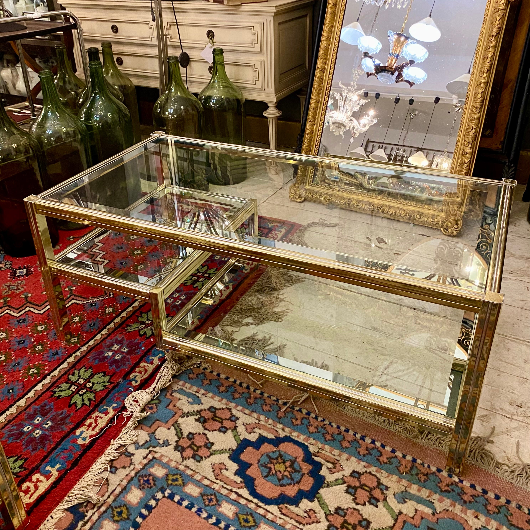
Next: overall length of the brass and glass coffee table. Answer in metres. Number only. -> 1.13
Compute the norm of the vector from the mirrored lower shelf at (331, 333) to the brass and glass coffee table at (293, 274). Answer in metres. Number only. -> 0.21
Guess the length of the glass tabletop. Answer in metres. Number only. -> 1.09
